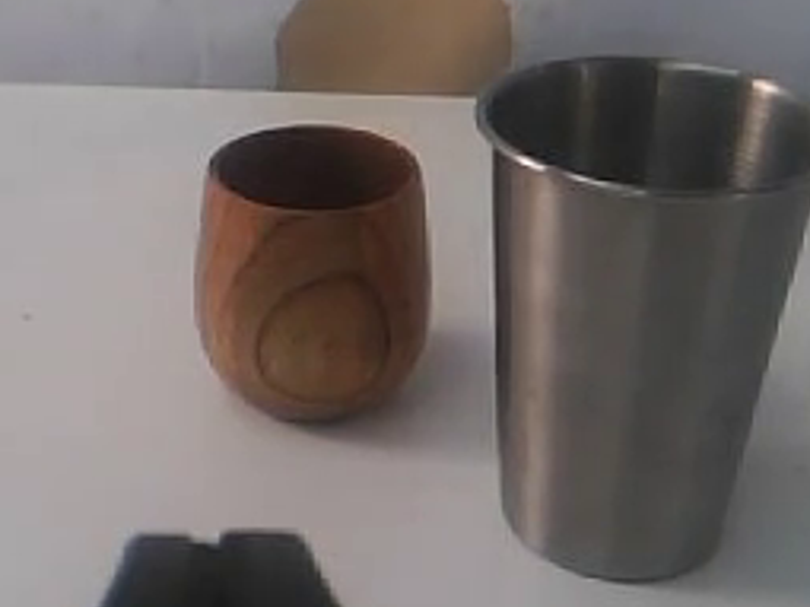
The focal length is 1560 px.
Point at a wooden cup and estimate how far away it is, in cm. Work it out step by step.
Location: (309, 281)
Opposite edges: (314, 125), (314, 421)
Apparent span = 421 - 125 = 296 px
True span: about 9.5 cm
Distance from the camera = focal length * true span / apparent span = 1560 * 9.5 / 296 = 50.1 cm
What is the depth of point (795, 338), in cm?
54.6
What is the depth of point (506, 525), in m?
0.449
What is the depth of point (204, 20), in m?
0.779
